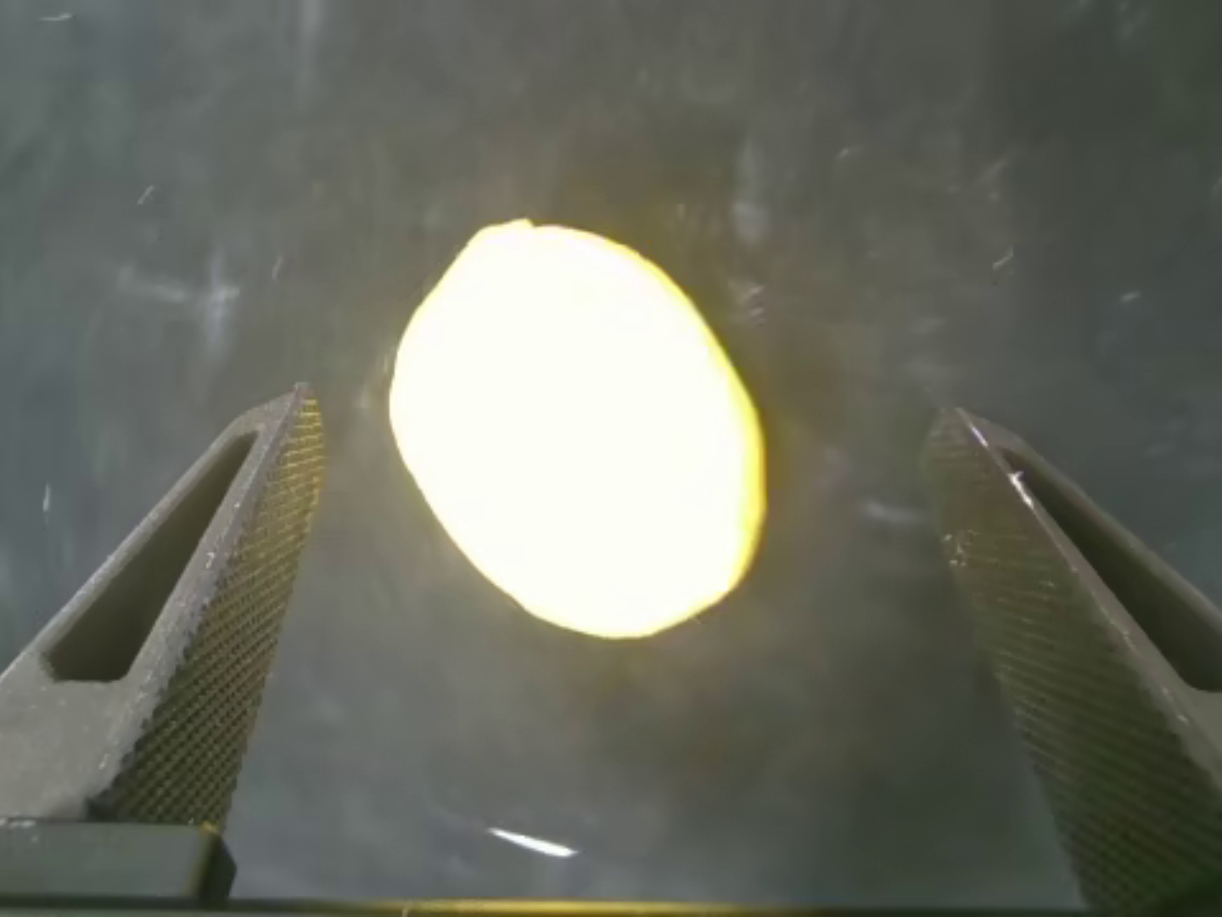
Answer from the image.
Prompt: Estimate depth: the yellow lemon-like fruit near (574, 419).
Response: It's about 14.0 centimeters away.

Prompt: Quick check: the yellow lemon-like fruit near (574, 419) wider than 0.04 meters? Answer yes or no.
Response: yes

